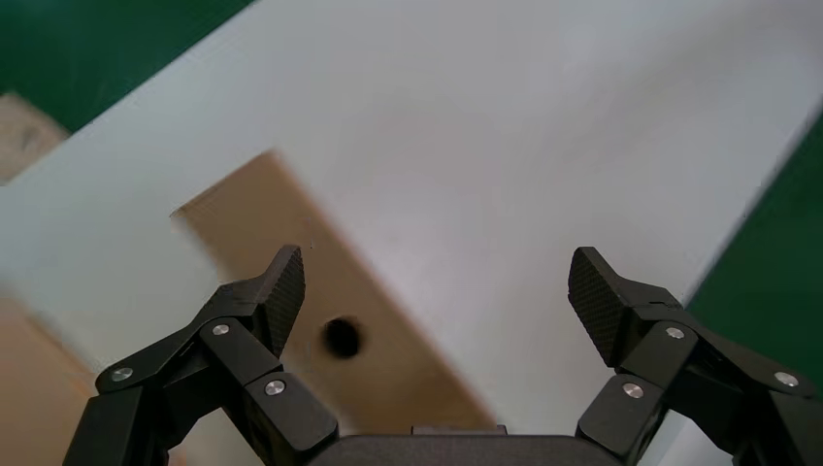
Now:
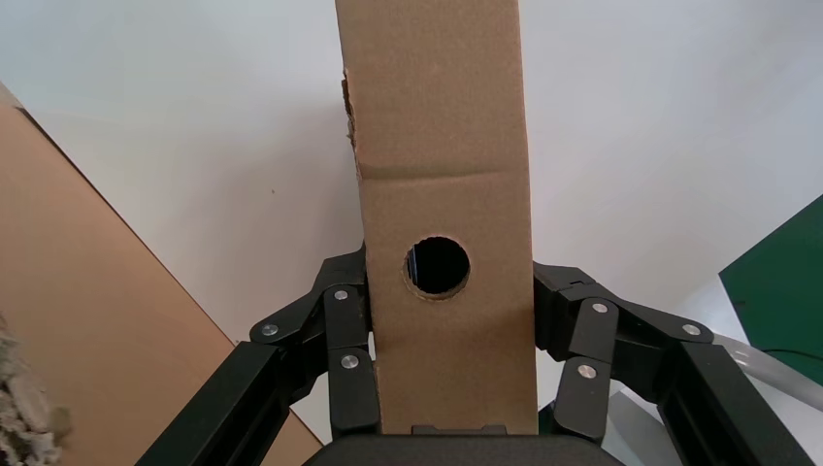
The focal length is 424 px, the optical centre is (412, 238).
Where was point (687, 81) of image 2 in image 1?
[588, 166]
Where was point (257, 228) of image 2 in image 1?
hidden
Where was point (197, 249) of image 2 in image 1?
hidden
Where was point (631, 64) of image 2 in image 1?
[538, 163]
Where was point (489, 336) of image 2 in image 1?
[430, 390]
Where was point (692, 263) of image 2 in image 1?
hidden
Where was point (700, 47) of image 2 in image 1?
[589, 140]
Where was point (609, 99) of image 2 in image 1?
[529, 193]
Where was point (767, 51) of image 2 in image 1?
[643, 133]
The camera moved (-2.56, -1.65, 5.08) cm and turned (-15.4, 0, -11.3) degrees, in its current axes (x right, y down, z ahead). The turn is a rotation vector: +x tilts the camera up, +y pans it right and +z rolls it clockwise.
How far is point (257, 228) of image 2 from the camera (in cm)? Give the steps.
Match in image 1: hidden, so can't triangulate
Depth by eye ≈ 28.8 cm
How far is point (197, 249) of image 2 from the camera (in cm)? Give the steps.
Match in image 1: hidden, so can't triangulate
Depth by eye ≈ 28.3 cm
